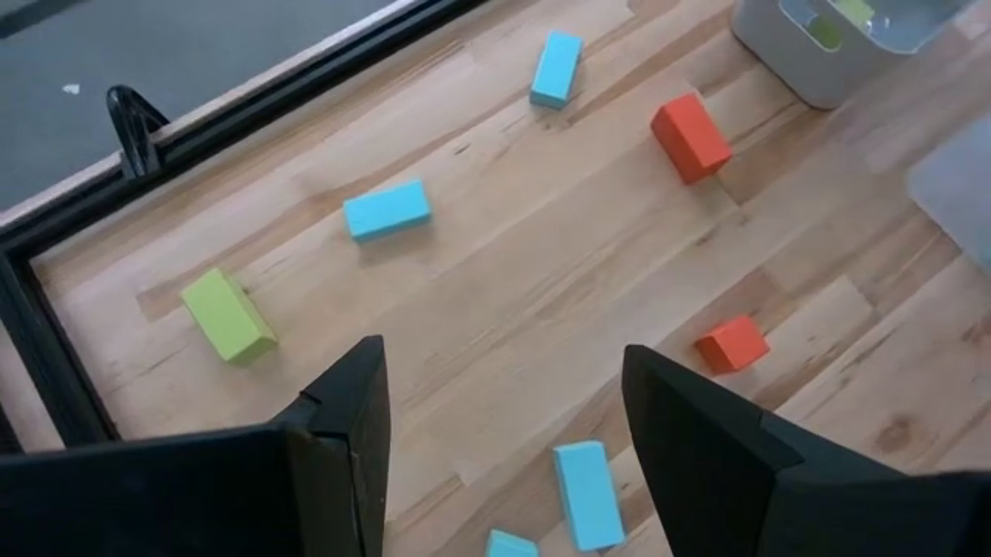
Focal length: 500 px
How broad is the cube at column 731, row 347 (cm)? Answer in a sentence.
The cube at column 731, row 347 is approximately 4.1 cm in width.

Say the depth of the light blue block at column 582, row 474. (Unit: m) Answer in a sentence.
The range from the camera to the light blue block at column 582, row 474 is 0.322 m.

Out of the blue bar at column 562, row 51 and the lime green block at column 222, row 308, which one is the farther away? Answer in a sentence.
Comparing the blue bar at column 562, row 51 with the lime green block at column 222, row 308, the object at greater depth is the blue bar.

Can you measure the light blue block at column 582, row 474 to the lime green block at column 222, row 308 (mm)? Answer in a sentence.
The light blue block at column 582, row 474 and the lime green block at column 222, row 308 sit about 262 mm from each other.

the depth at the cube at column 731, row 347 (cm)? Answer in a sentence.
The range from the camera to the cube at column 731, row 347 is 34.2 cm.

